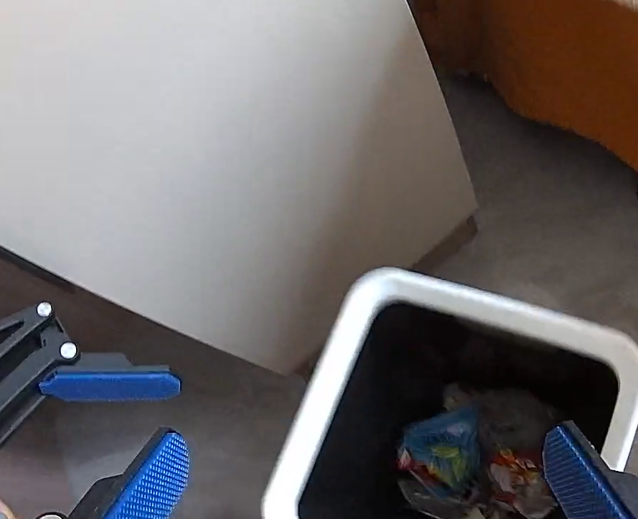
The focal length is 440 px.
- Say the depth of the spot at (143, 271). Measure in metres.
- 0.329 metres.
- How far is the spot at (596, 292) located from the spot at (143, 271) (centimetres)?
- 51.7 centimetres.
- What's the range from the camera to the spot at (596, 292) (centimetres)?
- 48.4 centimetres.
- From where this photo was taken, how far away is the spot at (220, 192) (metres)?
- 0.323 metres.
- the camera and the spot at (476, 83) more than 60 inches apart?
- No.
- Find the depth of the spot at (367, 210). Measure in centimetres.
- 42.3 centimetres.
